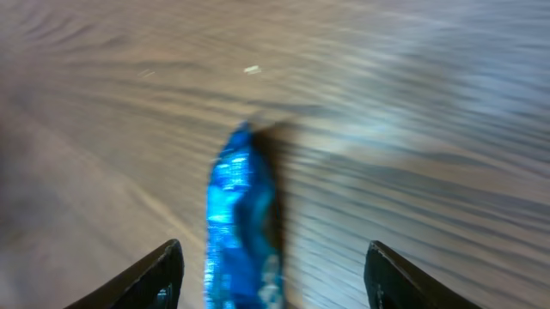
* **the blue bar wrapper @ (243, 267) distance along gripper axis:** 4.7 cm
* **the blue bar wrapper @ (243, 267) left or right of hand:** left
